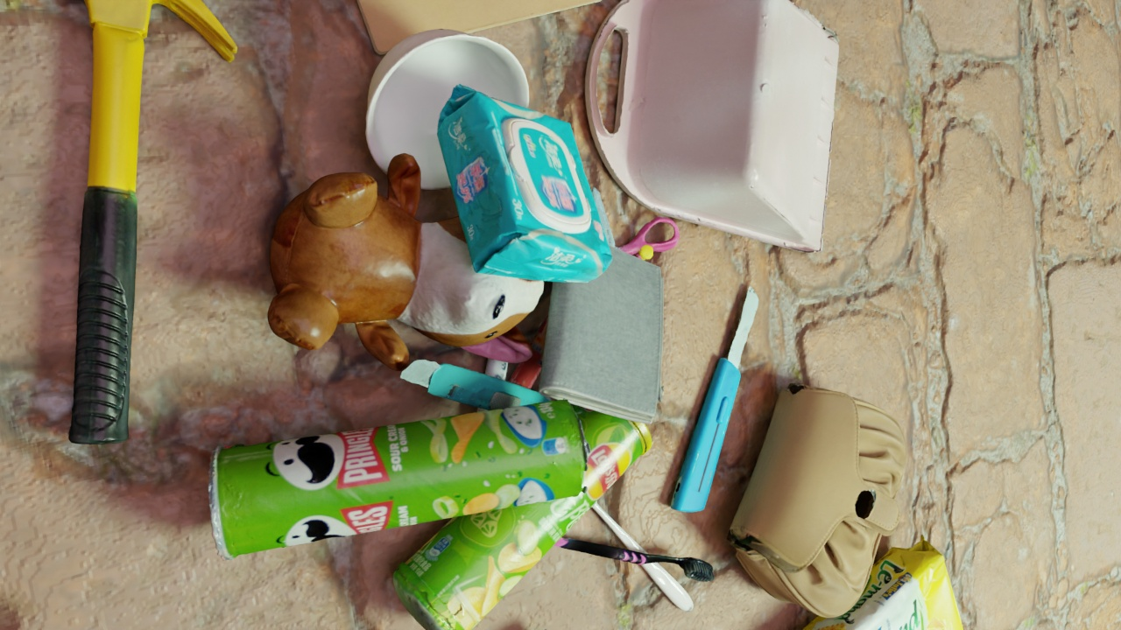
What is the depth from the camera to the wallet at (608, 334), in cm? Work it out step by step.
Edges: (615, 247), (614, 416)
True size parallel to the image plane ≈ 13.0 cm
Size in the image = √((615 - 614)² + (416 - 247)²) = 169 px
Focal length ≈ 800 px
Distance from the camera = focal length × true size / size in the image = 800 × 13.0 / 169 = 61.5 cm
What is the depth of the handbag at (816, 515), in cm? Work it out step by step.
Edges: (859, 399), (783, 601)
True size parallel to the image plane ≈ 20.0 cm
Size in the image = √((859 - 783)² + (601 - 399)²) = 216 px
Distance from the camera = focal length × true size / size in the image = 800 × 20.0 / 216 = 74.1 cm
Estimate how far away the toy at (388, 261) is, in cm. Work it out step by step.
Edges: (273, 285), (544, 285)
True size parallel to the image plane ≈ 18.4 cm
Size in the image = 544 - 273 = 271 px
Distance from the camera = focal length × true size / size in the image = 800 × 18.4 / 271 = 54.3 cm
